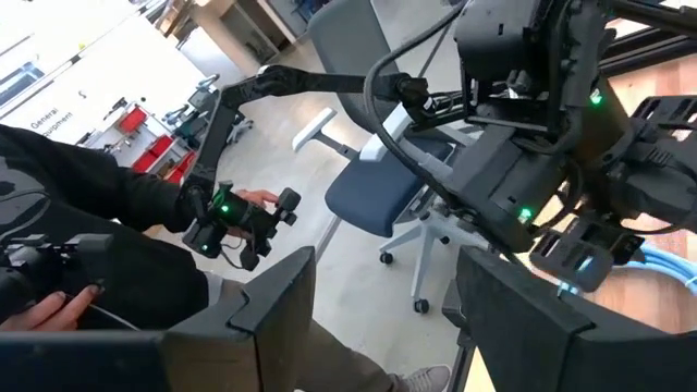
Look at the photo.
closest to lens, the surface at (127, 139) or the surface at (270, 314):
surface at (270, 314)
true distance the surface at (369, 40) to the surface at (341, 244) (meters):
1.400
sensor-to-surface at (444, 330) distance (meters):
1.388
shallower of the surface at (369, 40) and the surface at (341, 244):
surface at (369, 40)
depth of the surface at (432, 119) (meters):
0.798
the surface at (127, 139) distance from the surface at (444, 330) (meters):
4.504
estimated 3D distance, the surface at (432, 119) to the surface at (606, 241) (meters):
0.571
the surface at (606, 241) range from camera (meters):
0.269
